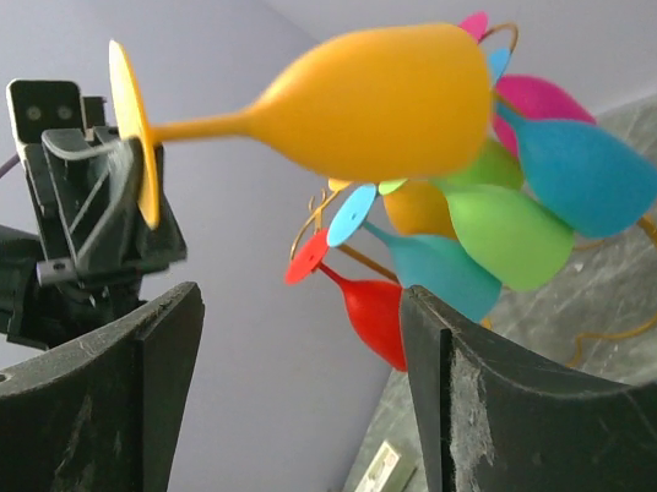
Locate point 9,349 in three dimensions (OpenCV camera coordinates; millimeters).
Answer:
(-458, 149, 678)

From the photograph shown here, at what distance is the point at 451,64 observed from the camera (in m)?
0.226

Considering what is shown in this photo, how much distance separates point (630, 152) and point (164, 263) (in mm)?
367

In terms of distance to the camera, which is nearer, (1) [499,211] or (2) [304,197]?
(1) [499,211]

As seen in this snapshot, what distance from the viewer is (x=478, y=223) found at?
0.432 metres

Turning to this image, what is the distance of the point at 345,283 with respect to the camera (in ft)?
1.722

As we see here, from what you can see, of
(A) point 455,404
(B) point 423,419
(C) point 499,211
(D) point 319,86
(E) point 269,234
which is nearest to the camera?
(A) point 455,404

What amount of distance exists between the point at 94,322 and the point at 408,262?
0.285 m

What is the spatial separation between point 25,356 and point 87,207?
0.575 metres

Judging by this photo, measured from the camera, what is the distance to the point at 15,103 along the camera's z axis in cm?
29.6

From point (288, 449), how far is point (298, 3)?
2.543 ft

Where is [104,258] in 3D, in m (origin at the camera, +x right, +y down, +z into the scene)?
(-0.116, 0.007, 0.246)

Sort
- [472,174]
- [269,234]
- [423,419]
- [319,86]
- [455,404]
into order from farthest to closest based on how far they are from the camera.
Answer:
[269,234] → [472,174] → [319,86] → [423,419] → [455,404]

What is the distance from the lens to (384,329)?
516 mm

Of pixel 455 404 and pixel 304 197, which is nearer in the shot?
pixel 455 404

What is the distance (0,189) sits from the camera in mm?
682

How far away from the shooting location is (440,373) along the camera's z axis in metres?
0.104

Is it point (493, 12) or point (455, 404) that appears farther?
point (493, 12)

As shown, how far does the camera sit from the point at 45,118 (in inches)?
12.04

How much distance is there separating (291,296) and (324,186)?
210 mm

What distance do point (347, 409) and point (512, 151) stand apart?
1.812 ft

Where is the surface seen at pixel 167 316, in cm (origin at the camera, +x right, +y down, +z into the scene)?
(-3.9, 1.7, 11.6)

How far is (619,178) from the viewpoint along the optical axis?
1.248 ft
